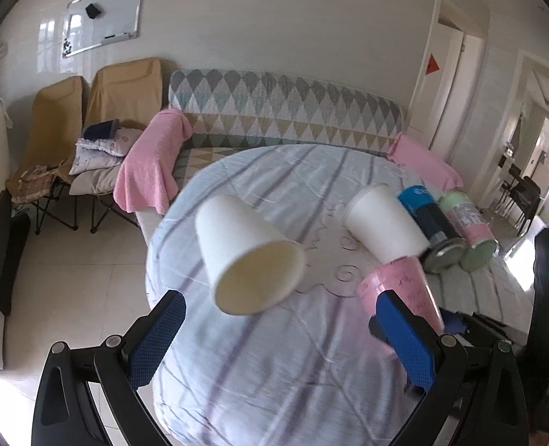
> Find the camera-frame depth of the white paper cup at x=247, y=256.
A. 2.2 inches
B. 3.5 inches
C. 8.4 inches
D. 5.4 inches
D. 5.4 inches
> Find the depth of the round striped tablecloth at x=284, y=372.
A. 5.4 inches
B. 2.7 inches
A. 5.4 inches
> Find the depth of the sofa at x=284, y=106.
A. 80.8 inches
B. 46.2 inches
B. 46.2 inches
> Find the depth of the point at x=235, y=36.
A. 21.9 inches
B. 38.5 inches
B. 38.5 inches
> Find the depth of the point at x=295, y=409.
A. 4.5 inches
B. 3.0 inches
A. 4.5 inches
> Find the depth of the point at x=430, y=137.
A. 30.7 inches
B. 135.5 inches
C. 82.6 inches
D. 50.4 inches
C. 82.6 inches
